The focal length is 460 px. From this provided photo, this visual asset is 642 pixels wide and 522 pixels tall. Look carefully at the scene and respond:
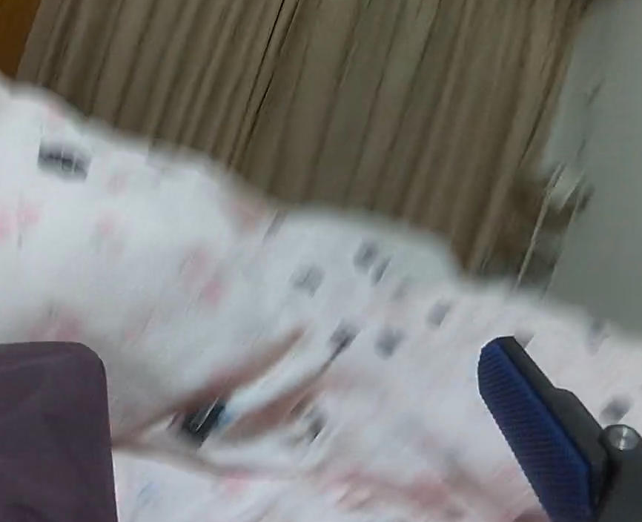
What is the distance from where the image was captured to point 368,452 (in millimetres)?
267

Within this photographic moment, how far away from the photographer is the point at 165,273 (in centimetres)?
20.0

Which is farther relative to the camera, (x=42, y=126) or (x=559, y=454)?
(x=42, y=126)

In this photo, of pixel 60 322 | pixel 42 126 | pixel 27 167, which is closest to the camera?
pixel 60 322

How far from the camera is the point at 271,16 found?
1.57 m

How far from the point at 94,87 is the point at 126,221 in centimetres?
168.9

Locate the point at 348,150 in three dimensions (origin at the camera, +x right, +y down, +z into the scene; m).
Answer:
(0.111, -0.429, 1.751)

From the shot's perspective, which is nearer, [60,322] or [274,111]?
[60,322]

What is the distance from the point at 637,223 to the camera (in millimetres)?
1376

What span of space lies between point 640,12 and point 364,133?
1408mm

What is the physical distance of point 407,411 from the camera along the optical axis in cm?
31.6

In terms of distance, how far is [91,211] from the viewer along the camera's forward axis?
0.598ft

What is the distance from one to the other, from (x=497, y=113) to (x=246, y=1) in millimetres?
1140

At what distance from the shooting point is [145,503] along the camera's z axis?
168 mm

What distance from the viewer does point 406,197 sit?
1821 millimetres

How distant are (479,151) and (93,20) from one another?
168.1 centimetres

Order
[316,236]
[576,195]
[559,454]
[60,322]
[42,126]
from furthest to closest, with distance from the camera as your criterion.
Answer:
1. [576,195]
2. [316,236]
3. [42,126]
4. [60,322]
5. [559,454]

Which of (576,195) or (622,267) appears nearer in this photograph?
(622,267)

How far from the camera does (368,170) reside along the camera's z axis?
1.78 metres

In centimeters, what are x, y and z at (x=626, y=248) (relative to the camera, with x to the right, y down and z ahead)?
(113.2, -1.5, 141.1)

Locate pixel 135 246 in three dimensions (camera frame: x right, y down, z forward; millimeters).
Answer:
(-82, -5, 191)

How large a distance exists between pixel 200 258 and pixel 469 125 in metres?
1.79

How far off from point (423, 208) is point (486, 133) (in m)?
0.43
